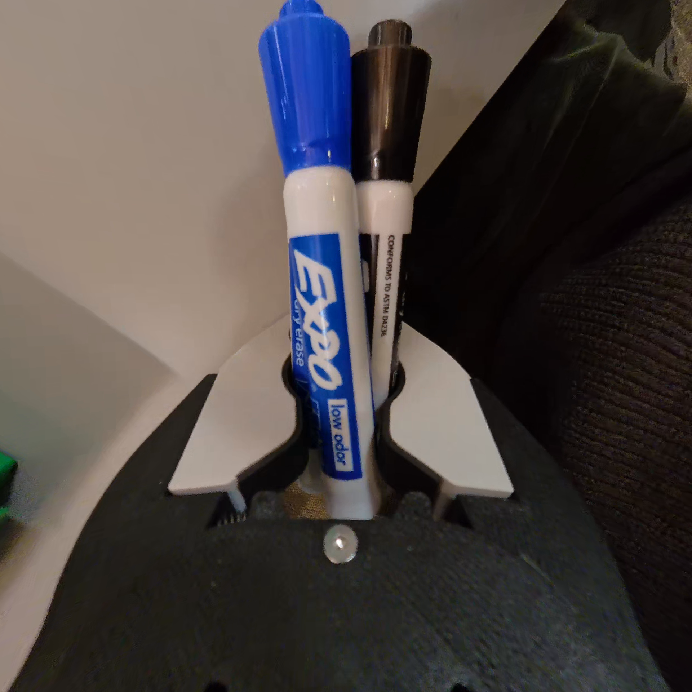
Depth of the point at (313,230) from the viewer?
63 mm

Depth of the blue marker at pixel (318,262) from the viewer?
65 mm

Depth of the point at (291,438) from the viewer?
73 mm

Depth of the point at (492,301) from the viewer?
208 mm

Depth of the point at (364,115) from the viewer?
64 mm

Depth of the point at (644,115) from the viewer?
187 mm

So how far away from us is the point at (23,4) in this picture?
109 mm

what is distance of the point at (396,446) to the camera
72 mm

